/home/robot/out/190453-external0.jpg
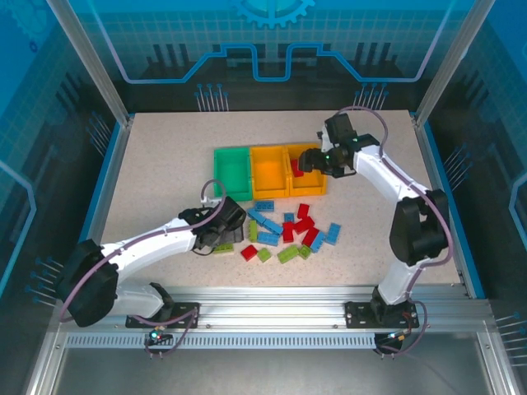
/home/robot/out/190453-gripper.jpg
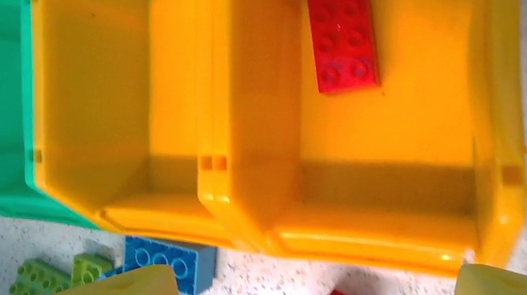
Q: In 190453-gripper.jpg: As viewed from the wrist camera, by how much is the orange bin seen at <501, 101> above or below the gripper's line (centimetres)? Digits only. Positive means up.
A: +2.9
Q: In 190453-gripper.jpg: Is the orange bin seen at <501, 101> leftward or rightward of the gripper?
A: right
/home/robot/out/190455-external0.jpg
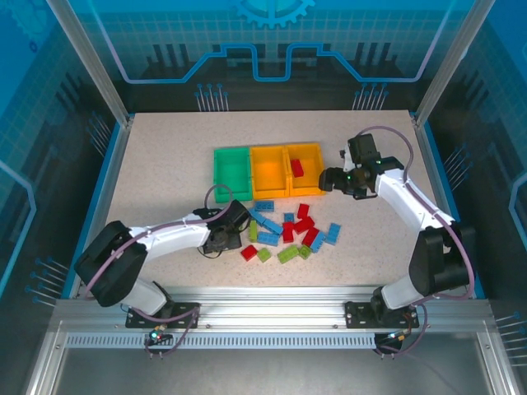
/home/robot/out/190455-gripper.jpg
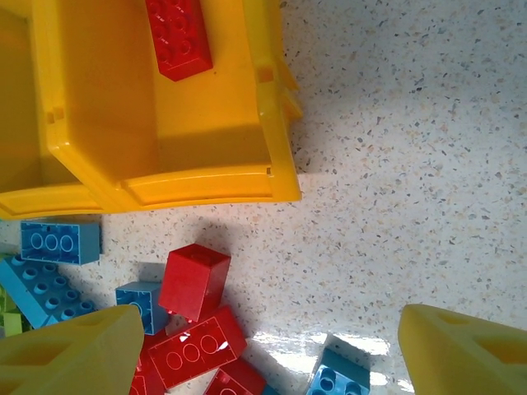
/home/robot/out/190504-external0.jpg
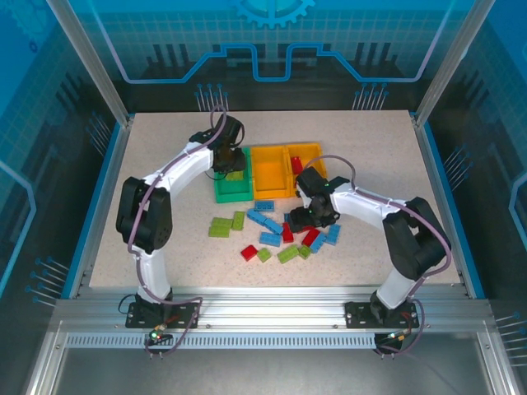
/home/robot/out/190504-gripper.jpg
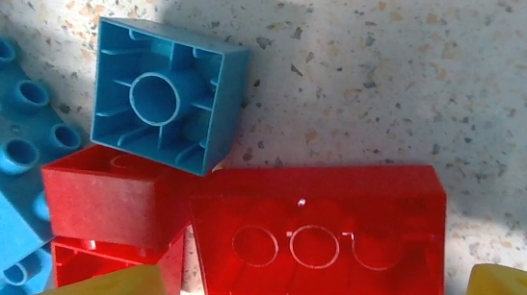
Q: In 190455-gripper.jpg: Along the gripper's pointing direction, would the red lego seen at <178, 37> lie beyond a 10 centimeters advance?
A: yes
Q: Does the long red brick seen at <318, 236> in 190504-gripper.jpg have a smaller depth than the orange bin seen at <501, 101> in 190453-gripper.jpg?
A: yes
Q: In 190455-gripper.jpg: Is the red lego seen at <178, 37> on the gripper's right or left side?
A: left
